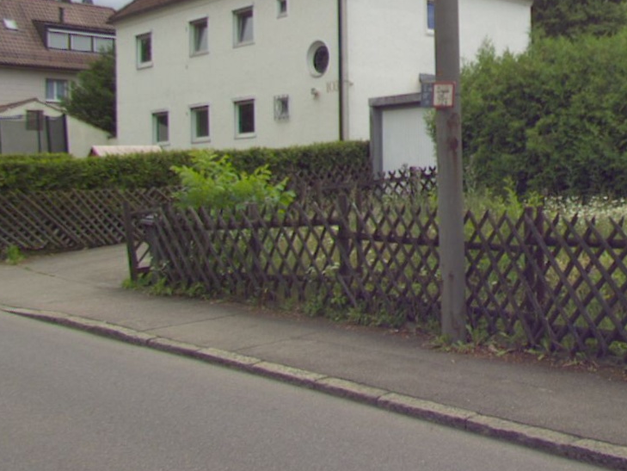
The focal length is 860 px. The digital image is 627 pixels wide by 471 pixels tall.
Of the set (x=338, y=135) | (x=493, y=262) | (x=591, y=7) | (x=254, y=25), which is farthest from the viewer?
(x=591, y=7)

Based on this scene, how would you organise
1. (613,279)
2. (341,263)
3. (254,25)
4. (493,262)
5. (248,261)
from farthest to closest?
1. (254,25)
2. (248,261)
3. (341,263)
4. (493,262)
5. (613,279)

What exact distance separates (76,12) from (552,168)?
4633 cm

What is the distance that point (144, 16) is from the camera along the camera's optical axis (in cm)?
3179

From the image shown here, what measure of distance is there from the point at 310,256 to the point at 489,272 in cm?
230

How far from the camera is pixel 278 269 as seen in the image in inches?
367

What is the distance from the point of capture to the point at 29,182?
16.1m

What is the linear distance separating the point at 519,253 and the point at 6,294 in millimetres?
7663

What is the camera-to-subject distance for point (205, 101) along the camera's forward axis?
1145 inches

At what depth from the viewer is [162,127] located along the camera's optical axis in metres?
34.8

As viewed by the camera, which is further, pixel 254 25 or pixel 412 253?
pixel 254 25

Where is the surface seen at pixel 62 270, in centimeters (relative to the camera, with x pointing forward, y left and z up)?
(1412, 372, -47)

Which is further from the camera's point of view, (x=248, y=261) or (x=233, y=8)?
(x=233, y=8)

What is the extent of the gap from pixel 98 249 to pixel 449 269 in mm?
10902

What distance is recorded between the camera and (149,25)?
31.7 metres

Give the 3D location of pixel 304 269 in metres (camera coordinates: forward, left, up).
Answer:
(8.63, 0.06, -0.32)

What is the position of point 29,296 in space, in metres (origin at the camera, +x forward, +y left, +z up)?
(11.73, 3.46, -0.70)

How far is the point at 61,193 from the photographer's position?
16.4m

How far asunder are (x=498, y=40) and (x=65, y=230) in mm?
16526

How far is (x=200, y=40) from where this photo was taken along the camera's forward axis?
29.7 m

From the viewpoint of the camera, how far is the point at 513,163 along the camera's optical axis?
11.2m

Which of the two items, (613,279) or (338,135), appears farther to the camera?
(338,135)

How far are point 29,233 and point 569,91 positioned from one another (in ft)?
31.5
